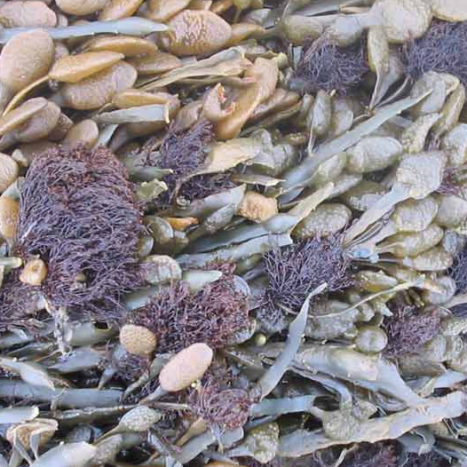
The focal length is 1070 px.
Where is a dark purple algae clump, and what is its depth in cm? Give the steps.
Location: (81, 230)
Edges: (65, 148), (98, 319)
Span in the image = sqrt((98 - 65)**2 + (319 - 148)**2) = 174 px
Physical span ~ 5.4 cm
Distance = focal length * physical span / span in the image = 1070 * 5.4 / 174 = 33.2 cm
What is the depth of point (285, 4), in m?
0.399
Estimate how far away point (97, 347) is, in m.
0.353
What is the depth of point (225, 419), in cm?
34.1
